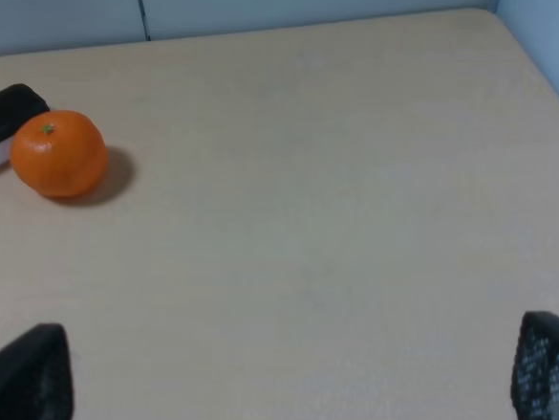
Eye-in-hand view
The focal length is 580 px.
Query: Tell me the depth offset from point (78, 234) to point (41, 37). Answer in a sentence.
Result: The offset in depth of point (41, 37) relative to point (78, 234) is 0.187 m.
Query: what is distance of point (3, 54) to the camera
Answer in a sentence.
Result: The distance between the camera and point (3, 54) comes out to 0.672 m.
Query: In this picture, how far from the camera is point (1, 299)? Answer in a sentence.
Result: The distance from the camera to point (1, 299) is 0.438 m.
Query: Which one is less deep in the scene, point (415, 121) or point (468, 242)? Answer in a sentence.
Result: Depth-wise, of point (415, 121) and point (468, 242), the nearer is point (468, 242).
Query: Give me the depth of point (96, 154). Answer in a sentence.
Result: Seen from the camera, point (96, 154) lies at a depth of 0.494 m.
